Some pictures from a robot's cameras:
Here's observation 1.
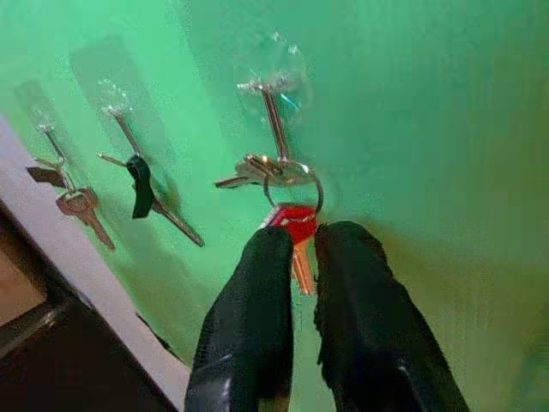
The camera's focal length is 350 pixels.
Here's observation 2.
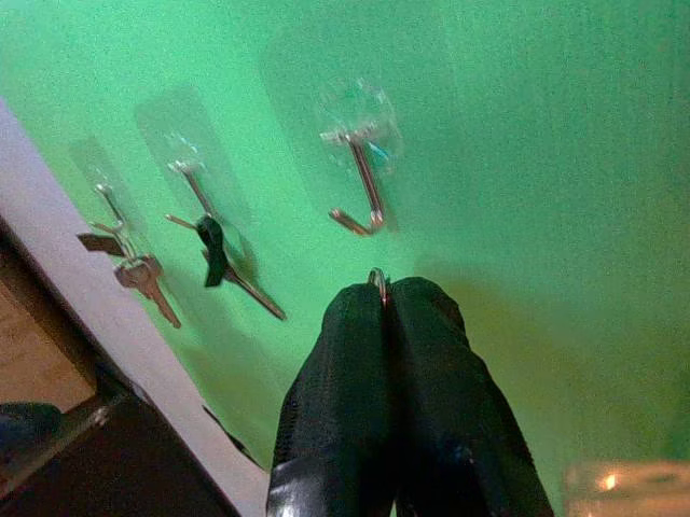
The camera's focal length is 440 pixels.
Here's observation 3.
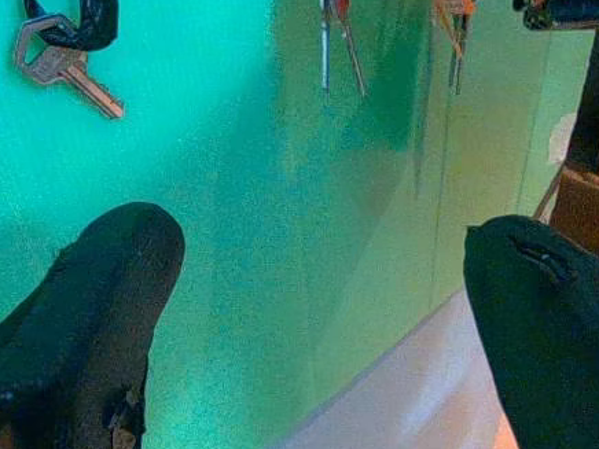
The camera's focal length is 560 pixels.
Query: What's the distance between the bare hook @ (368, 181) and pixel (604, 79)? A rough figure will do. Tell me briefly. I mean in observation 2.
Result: Somewhere around 56 millimeters.
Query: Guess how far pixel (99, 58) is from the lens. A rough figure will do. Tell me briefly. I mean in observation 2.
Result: Around 169 millimeters.
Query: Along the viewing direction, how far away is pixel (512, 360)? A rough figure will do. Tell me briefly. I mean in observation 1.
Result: Approximately 100 millimeters.
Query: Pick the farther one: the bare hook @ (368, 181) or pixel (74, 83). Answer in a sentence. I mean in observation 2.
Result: Pixel (74, 83) is further.
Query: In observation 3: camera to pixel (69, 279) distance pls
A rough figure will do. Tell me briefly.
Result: Depth: 74 millimeters.
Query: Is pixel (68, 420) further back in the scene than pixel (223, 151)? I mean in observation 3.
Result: no
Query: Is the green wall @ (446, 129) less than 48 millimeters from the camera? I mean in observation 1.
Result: no
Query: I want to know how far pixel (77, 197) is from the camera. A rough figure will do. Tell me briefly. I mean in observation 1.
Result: 230 millimeters, roughly.
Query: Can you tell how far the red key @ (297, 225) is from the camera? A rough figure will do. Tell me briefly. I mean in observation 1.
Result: 113 millimeters from the camera.
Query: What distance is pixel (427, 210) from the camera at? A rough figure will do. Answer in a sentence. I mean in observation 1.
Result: It's roughly 87 millimeters from the lens.
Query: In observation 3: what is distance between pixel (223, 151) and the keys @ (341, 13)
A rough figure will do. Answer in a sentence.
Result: The distance is about 79 millimeters.
